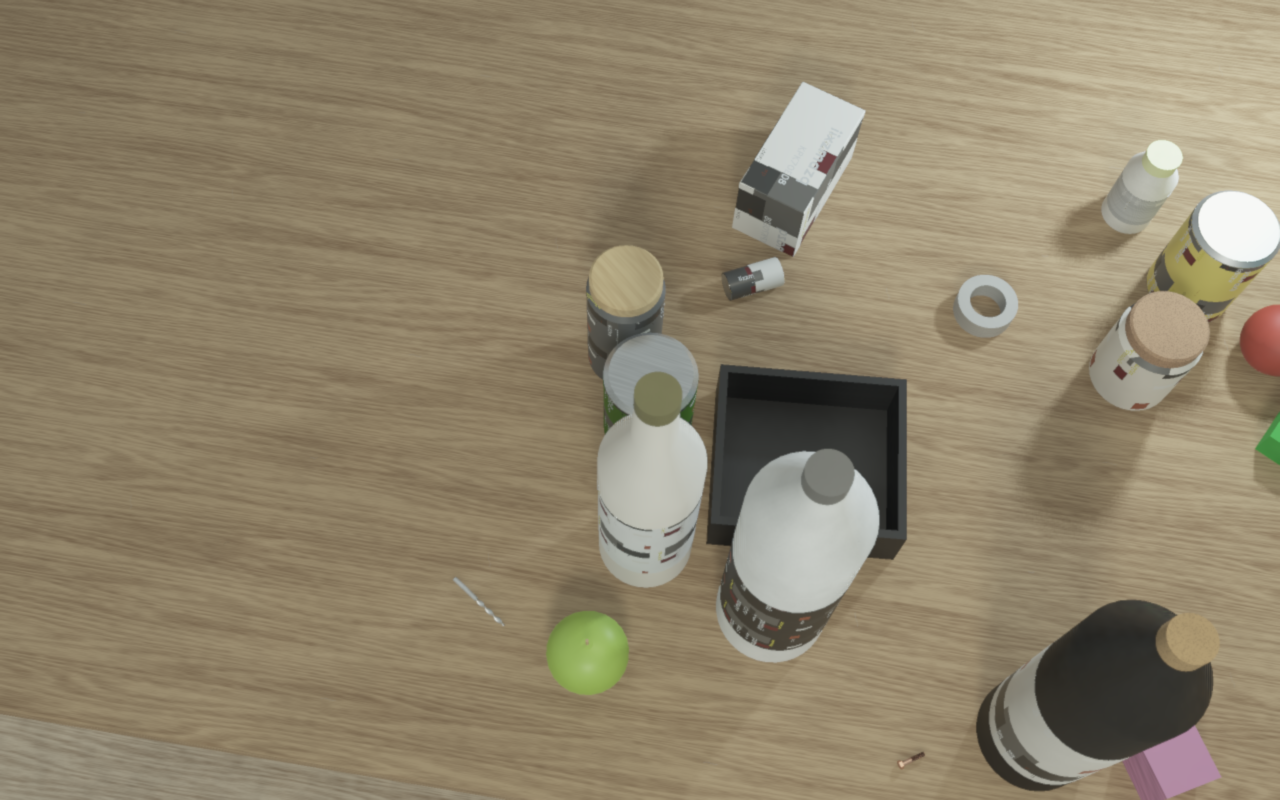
Q: Would you say the bottle at pixel column 795, row 553 is behind point column 913, row 459, depth-wise, from the camera's view?
A) Yes
B) No
A: B)
Q: Please compute the straight-line distance between the battery at pixel column 752, row 279 and the bottle at pixel column 795, row 553.
A) 0.730 m
B) 0.390 m
A: B)
Q: Estimate, in the real 3D scene, the distance from point column 926, row 71 to the box at pixel column 797, row 168.
A) 0.397 m
B) 1.201 m
C) 0.691 m
D) 0.229 m
A: D)
